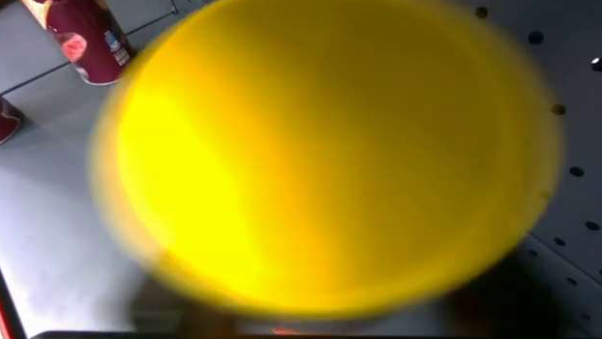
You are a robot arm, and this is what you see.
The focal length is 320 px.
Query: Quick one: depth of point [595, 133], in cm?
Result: Looks like 15 centimetres.
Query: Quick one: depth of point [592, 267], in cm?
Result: Looks like 19 centimetres.
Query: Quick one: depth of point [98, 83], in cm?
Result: Looks like 35 centimetres.
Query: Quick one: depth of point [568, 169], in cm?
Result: Looks like 16 centimetres.
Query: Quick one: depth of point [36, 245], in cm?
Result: Looks like 25 centimetres.
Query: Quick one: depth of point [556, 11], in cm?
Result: Looks like 13 centimetres.
